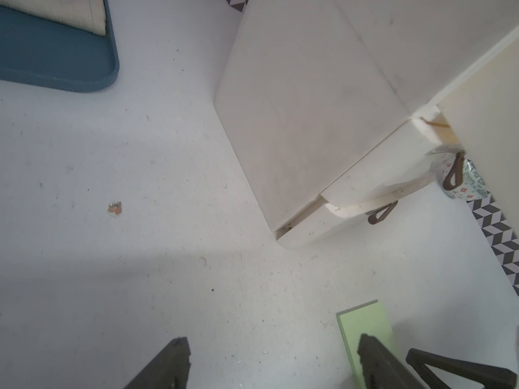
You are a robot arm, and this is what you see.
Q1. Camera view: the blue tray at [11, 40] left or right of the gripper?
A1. left

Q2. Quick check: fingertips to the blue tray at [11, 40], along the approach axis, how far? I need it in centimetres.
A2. about 15.9cm

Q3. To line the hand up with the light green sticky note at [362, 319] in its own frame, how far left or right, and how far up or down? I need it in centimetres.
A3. right: 11.2cm, down: 12.7cm

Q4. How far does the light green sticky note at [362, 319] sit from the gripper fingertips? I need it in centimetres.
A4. about 20.4cm

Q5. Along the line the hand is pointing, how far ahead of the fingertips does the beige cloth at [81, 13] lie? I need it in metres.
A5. about 0.200m

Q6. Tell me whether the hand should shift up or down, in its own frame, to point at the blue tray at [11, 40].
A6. up

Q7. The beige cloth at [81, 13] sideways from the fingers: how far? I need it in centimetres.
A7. left: 16.7cm

